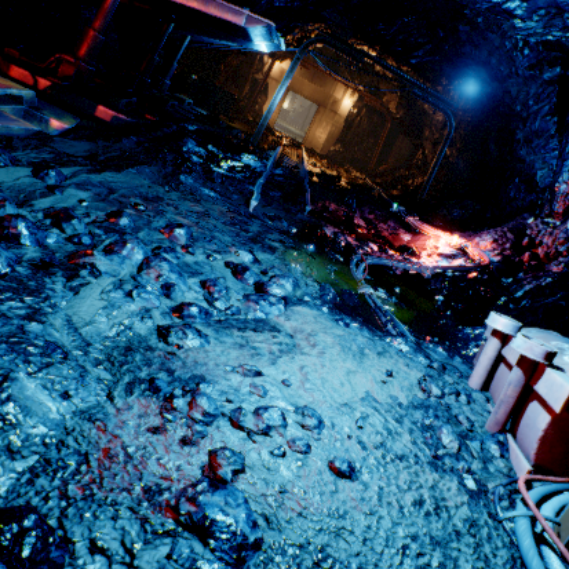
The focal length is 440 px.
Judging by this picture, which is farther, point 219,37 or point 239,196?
point 219,37

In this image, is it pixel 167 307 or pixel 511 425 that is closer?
pixel 167 307

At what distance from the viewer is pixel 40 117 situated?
4.63m

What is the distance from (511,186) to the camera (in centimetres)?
983

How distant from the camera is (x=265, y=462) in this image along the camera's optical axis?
1766 millimetres

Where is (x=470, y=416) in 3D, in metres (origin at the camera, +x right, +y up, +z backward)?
(1.29, -0.91, -2.89)

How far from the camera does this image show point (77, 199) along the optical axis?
359 centimetres

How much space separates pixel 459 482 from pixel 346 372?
91 centimetres

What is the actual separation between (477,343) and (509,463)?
208 cm

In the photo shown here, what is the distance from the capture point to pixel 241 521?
1.46m

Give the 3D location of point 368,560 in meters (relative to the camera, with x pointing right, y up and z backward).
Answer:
(0.31, -0.98, -1.53)

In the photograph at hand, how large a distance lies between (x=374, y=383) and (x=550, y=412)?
1.07 m

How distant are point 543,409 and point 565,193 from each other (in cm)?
680

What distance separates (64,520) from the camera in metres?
1.30

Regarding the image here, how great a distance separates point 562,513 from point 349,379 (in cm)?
130

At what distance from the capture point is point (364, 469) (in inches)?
77.6

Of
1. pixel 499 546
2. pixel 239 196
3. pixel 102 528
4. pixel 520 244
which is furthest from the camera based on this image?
pixel 520 244

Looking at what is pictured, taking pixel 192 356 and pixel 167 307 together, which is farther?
pixel 167 307

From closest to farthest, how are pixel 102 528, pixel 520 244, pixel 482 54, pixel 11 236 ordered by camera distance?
1. pixel 102 528
2. pixel 11 236
3. pixel 520 244
4. pixel 482 54

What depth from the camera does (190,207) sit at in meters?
4.70

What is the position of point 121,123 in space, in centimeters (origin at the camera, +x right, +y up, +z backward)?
(-222, 224, -650)

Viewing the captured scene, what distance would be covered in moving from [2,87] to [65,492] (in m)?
4.10

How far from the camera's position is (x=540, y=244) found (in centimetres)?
755
